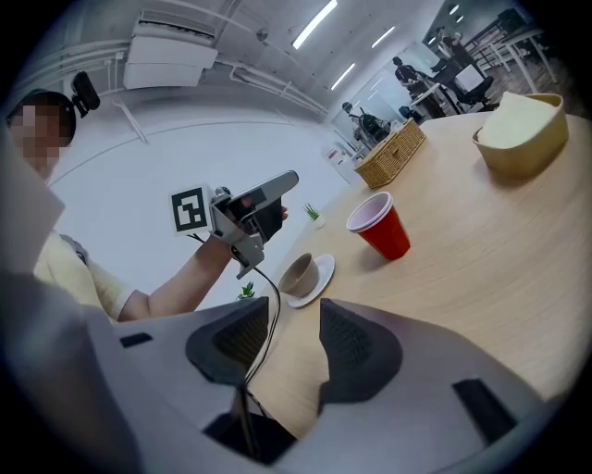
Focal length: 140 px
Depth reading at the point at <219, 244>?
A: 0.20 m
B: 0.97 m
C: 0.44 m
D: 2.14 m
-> A: 0.20 m
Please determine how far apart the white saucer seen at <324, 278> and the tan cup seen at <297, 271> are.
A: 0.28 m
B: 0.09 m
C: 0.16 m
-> B: 0.09 m
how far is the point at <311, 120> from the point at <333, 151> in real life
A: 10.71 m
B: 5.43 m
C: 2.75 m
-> C: 2.75 m
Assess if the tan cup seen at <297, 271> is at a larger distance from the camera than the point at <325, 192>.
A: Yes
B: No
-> B: No
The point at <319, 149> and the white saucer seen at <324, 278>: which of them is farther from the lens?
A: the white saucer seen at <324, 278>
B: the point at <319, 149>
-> B: the point at <319, 149>
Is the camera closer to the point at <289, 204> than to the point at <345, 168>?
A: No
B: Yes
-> B: Yes
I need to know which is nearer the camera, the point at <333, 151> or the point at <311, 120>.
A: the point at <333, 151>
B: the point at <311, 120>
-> A: the point at <333, 151>
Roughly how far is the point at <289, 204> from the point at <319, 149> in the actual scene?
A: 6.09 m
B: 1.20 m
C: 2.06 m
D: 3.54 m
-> C: 2.06 m
